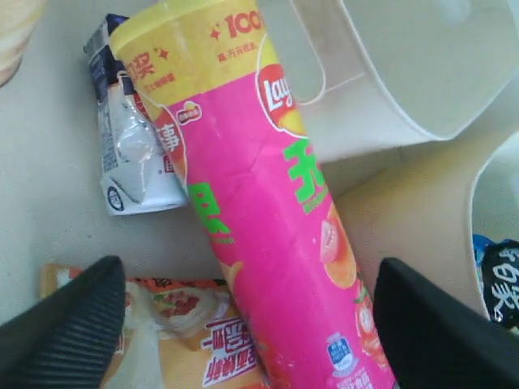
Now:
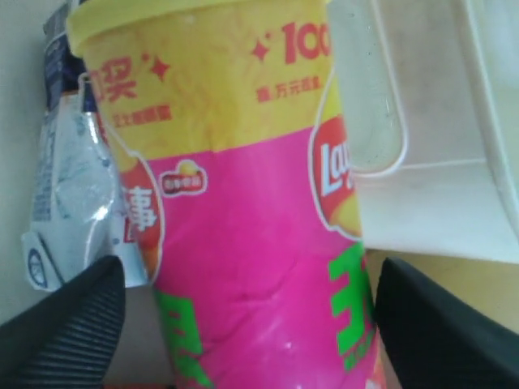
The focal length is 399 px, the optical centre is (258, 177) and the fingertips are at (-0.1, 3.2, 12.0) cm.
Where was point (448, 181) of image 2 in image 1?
[351, 92]
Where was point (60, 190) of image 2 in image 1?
[120, 146]
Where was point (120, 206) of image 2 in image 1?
[158, 149]
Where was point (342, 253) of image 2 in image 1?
[291, 145]
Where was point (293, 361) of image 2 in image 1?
[271, 206]
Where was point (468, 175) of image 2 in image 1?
[360, 85]
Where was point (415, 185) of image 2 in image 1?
[337, 102]
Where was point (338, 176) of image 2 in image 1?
[279, 99]
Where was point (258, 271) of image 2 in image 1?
[240, 157]
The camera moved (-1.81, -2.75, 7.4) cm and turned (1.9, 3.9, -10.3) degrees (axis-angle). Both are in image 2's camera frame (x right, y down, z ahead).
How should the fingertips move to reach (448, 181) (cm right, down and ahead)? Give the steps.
Match in image 1: (351, 92)
Lens distortion: small
Corrected for the turn = (351, 92) rotated by (-1.9, -3.9, 10.3) degrees = (335, 122)
Disparity in x = 335 - 448 = -113 px
Pixels from centre = 335 - 258 = 77 px
Depth = (focal length * move right - pixels from centre * move ahead) / disparity = (399 * (-1.81) - 77 * 7.4) / (-113) = (-722.19 - 569.8) / (-113) = -1291.99 / (-113) = 11.4 cm
Right of the camera = (x - centre x) * depth / focal length = (448 - 258) * 11.4 / 399 = 5.4 cm
Down from the camera = (y - centre y) * depth / focal length = (181 - 177) * 11.4 / 399 = 0.1 cm
Offset = (right, down, depth) - fingertips = (5.4, 0.1, 11.4) - (-0.1, 3.2, 12.0) = (5.5, -3.1, -0.6) cm
Between the fingers? no
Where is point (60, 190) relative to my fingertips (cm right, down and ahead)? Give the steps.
Match in image 1: (120, 146)
Lens distortion: small
Corrected for the turn = (120, 146) rotated by (-1.9, -3.9, 10.3) degrees = (96, 131)
Disparity in y = 131 - 190 = -59 px
Pixels from centre = 131 - 177 = -46 px
Depth = (focal length * move down - pixels from centre * move ahead) / disparity = (399 * (-2.75) - (-46) * 7.4) / (-59) = (-1097.25 - (-340.4)) / (-59) = -756.85 / (-59) = 12.8 cm
Right of the camera = (x - centre x) * depth / focal length = (60 - 258) * 12.8 / 399 = -6.4 cm
Down from the camera = (y - centre y) * depth / focal length = (190 - 177) * 12.8 / 399 = 0.4 cm
Offset = (right, down, depth) - fingertips = (-6.4, 0.4, 12.8) - (-0.1, 3.2, 12.0) = (-6.3, -2.8, 0.8) cm
Between the fingers? no
